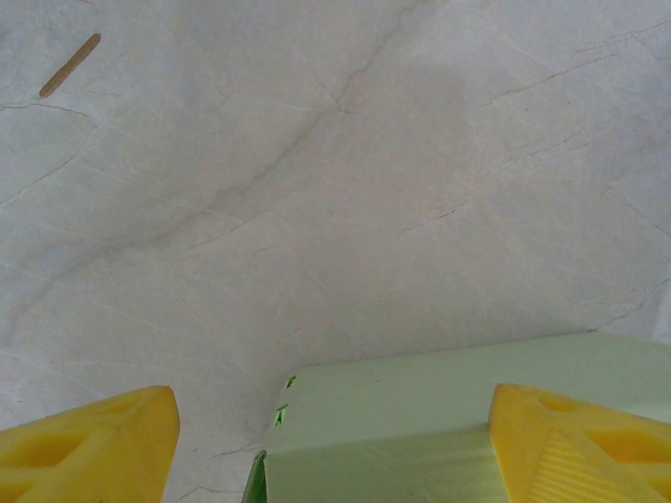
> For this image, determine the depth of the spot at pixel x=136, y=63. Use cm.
19.4 centimeters from the camera.
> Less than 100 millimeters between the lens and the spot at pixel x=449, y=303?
no
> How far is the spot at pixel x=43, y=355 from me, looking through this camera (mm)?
It's roughly 190 millimeters from the lens.
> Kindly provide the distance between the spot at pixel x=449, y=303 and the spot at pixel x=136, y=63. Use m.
Around 0.187 meters, point to point.
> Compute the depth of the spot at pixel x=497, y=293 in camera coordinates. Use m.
Looks like 0.194 meters.
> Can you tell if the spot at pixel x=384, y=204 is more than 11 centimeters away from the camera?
yes
